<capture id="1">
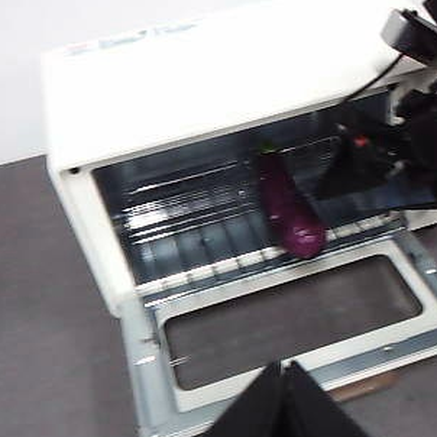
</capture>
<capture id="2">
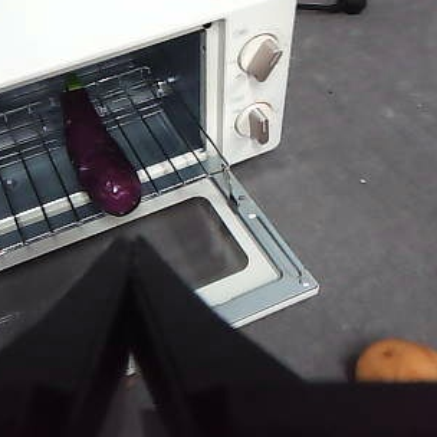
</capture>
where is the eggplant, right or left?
Left
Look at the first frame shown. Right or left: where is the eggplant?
Right
